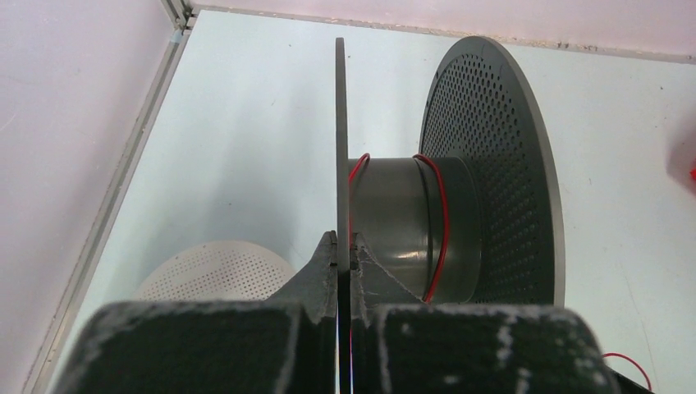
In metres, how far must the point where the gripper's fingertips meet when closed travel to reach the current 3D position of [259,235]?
0.32

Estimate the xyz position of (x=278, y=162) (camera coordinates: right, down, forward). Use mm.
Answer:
(-100, -48, 491)

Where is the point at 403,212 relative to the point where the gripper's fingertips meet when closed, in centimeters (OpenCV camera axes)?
(2.6, -1.2, 1.5)

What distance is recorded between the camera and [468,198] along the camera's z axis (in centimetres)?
16.6

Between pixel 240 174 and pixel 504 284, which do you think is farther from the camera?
pixel 240 174

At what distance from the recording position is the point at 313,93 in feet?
1.76

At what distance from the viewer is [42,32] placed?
39.3 cm

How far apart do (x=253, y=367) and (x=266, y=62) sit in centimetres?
58.8

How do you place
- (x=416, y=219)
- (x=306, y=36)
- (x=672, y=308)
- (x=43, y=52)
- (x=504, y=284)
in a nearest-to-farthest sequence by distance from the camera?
(x=504, y=284)
(x=416, y=219)
(x=43, y=52)
(x=672, y=308)
(x=306, y=36)

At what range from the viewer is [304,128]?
0.51 metres

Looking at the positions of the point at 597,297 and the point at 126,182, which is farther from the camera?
the point at 126,182

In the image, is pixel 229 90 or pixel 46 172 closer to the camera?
pixel 46 172

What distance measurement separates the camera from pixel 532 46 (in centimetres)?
58.6

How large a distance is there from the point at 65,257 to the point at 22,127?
17.0cm

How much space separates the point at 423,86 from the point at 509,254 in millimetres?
455

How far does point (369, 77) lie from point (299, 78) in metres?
0.11

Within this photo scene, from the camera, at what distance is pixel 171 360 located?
3.1 centimetres

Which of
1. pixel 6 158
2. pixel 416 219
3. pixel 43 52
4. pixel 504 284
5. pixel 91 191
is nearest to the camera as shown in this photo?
pixel 504 284

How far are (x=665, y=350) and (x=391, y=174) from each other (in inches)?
17.97

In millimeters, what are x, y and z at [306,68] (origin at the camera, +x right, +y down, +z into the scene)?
(-69, -203, 555)

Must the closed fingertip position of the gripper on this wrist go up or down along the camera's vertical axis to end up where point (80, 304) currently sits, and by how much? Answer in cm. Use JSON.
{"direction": "down", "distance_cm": 10.9}

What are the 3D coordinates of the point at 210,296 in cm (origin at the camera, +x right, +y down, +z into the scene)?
(-14.2, 10.0, 35.6)

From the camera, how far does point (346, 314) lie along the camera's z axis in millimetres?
97

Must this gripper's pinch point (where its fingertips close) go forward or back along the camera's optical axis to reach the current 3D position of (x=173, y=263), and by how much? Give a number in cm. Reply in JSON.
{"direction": "forward", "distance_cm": 21.8}

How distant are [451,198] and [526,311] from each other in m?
0.14

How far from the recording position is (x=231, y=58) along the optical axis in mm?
560

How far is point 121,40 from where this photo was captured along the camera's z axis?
510 millimetres
